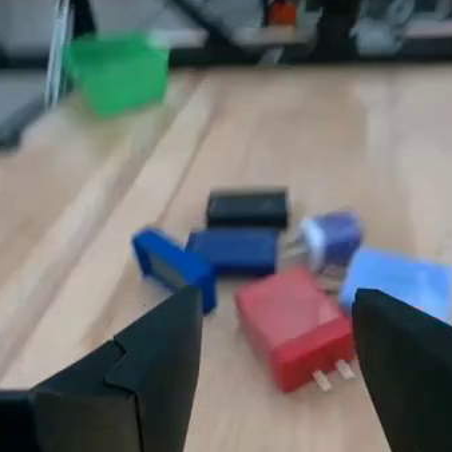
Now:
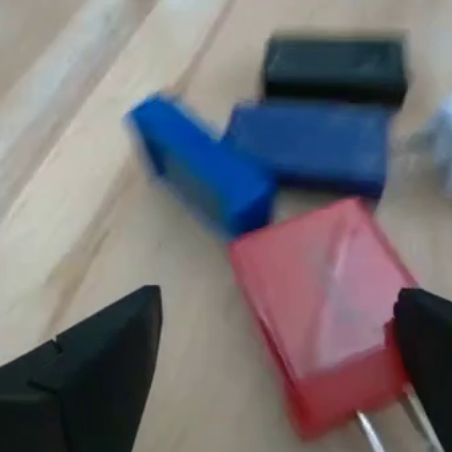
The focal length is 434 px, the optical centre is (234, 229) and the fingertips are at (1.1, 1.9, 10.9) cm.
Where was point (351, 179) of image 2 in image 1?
[258, 265]
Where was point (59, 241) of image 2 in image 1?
[86, 318]
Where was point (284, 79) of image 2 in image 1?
[219, 215]
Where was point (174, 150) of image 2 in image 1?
[159, 255]
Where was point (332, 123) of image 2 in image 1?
[246, 237]
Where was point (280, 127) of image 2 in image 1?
[217, 241]
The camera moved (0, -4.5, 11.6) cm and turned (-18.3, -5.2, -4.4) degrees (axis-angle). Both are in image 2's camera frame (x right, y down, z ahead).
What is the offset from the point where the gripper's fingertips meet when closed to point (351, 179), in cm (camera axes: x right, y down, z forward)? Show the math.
Match in image 1: (258, 265)
Lens distortion: small
With the camera's turn undone = (258, 265) rotated by (18.3, 5.2, 4.4) degrees = (302, 127)
Disparity in y = 127 - 179 = -52 px
Pixels from centre = 127 - 229 = -102 px
Depth = (focal length × move down - pixels from centre × move ahead) / disparity = (434 × (-4.5) - (-102) × 11.6) / (-52) = (-1953 - (-1183.2)) / (-52) = -769.8 / (-52) = 14.8 cm
Right of the camera = (x - centre x) × depth / focal length = (351 - 234) × 14.8 / 434 = 4.0 cm
Down from the camera = (y - centre y) × depth / focal length = (179 - 229) × 14.8 / 434 = -1.7 cm
Offset = (right, down, depth) - fingertips = (4.0, -1.7, 14.8) - (1.1, 1.9, 10.9) = (2.9, -3.6, 3.9) cm
Would the fingertips close on that exact spot? no
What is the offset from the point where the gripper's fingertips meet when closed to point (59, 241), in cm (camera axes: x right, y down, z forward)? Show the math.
Match in image 1: (86, 318)
Lens distortion: small
With the camera's turn undone = (86, 318) rotated by (18.3, 5.2, 4.4) degrees = (129, 168)
Disparity in y = 168 - 241 = -73 px
Pixels from centre = 168 - 229 = -61 px
Depth = (focal length × move down - pixels from centre × move ahead) / disparity = (434 × (-4.5) - (-61) × 11.6) / (-73) = (-1953 - (-707.6)) / (-73) = -1245.4 / (-73) = 17.1 cm
Right of the camera = (x - centre x) × depth / focal length = (59 - 234) × 17.1 / 434 = -6.9 cm
Down from the camera = (y - centre y) × depth / focal length = (241 - 229) × 17.1 / 434 = 0.5 cm
Offset = (right, down, depth) - fingertips = (-6.9, 0.5, 17.1) - (1.1, 1.9, 10.9) = (-8.0, -1.4, 6.2) cm
Would the fingertips close on that exact spot? no
